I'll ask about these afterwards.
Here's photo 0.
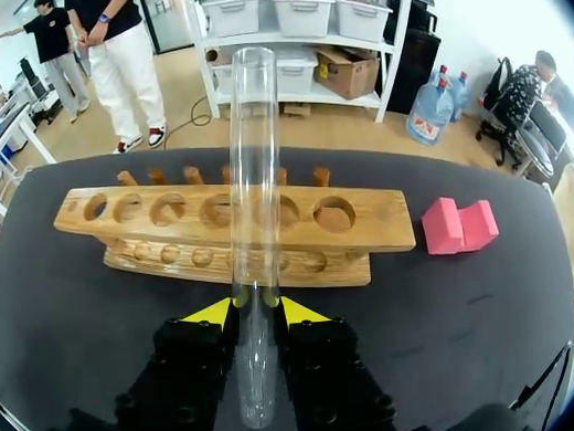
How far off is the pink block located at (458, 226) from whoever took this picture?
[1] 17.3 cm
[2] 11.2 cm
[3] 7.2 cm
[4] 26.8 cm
[1] 17.3 cm
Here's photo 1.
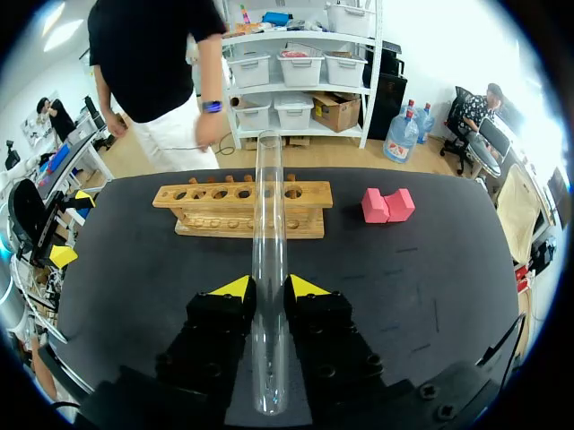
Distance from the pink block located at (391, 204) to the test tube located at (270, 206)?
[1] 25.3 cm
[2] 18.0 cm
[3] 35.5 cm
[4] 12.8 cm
[1] 25.3 cm
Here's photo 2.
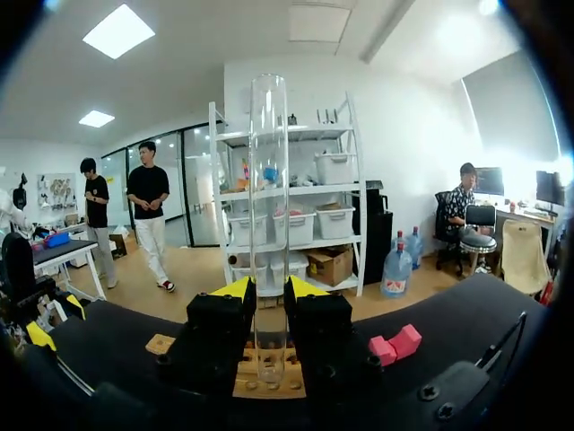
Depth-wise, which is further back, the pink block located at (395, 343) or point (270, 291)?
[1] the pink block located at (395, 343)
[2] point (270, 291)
[1] the pink block located at (395, 343)
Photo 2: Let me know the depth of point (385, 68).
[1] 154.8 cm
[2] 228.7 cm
[1] 154.8 cm
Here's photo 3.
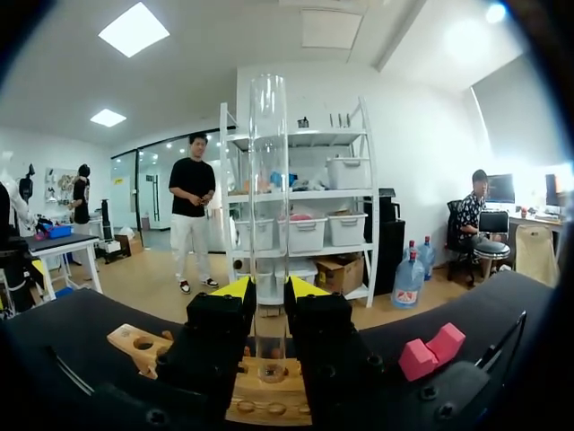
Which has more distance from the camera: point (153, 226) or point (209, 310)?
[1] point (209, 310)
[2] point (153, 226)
[2] point (153, 226)
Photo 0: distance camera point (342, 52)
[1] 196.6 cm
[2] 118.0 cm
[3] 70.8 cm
[2] 118.0 cm
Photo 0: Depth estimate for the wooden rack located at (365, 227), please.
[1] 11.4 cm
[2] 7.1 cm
[1] 11.4 cm
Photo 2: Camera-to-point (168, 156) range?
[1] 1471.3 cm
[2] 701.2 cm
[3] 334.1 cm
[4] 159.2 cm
[3] 334.1 cm
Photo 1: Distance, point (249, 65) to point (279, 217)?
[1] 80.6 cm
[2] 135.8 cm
[2] 135.8 cm
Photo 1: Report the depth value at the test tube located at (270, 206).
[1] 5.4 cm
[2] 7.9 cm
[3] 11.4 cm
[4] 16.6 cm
[3] 11.4 cm
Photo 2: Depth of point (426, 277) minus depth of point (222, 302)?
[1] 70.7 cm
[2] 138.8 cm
[2] 138.8 cm
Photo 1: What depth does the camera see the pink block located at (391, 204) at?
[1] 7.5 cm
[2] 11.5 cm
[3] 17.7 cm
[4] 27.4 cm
[4] 27.4 cm
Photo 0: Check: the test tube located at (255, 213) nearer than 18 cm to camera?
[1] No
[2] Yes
[2] Yes
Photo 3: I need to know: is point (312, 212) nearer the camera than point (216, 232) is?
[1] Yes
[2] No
[1] Yes
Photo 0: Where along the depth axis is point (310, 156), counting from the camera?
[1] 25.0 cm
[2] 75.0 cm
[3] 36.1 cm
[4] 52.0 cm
[1] 25.0 cm
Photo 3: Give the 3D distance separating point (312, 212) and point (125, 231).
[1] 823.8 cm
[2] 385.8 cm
[2] 385.8 cm
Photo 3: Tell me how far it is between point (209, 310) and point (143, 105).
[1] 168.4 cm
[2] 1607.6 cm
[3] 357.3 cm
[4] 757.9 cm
[3] 357.3 cm
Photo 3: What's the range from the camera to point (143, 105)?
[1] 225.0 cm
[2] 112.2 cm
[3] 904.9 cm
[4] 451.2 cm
[1] 225.0 cm
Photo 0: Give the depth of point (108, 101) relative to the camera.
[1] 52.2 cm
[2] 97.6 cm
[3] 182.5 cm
[2] 97.6 cm
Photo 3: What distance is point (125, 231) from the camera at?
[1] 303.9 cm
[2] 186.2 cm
[1] 303.9 cm
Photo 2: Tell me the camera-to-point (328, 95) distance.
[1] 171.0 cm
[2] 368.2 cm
[1] 171.0 cm
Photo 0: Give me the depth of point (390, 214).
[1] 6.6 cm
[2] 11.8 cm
[2] 11.8 cm
